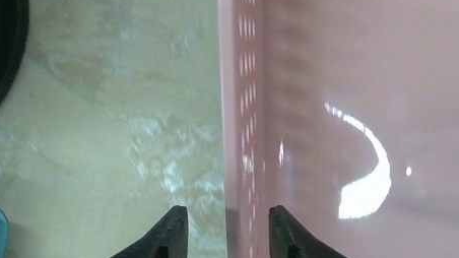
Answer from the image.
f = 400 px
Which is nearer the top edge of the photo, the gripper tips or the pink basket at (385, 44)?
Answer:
the pink basket at (385, 44)
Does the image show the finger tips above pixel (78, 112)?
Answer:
no
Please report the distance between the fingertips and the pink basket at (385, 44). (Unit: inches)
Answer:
7.6
